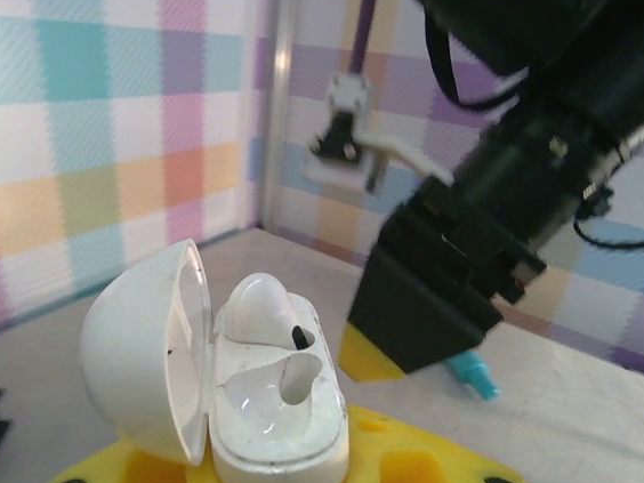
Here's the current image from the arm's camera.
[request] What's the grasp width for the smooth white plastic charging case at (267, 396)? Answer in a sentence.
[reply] The real width of the smooth white plastic charging case at (267, 396) is roughly 4.3 cm.
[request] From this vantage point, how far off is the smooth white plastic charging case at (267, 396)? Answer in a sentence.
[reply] The estimated depth of the smooth white plastic charging case at (267, 396) from the camera is 6.7 cm.
